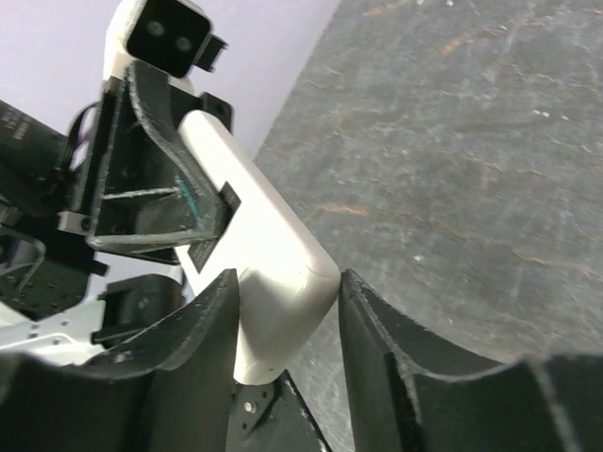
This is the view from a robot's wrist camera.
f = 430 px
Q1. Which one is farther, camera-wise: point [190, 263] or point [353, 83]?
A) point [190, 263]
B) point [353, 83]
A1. B

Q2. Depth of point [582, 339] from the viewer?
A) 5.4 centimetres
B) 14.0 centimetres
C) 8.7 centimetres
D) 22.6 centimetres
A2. D

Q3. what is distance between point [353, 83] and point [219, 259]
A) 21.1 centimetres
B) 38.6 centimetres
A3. B

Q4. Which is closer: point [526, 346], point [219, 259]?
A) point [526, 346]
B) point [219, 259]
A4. B

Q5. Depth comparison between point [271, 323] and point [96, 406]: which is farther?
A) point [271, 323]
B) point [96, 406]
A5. A

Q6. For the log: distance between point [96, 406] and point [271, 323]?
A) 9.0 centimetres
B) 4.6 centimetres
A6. A

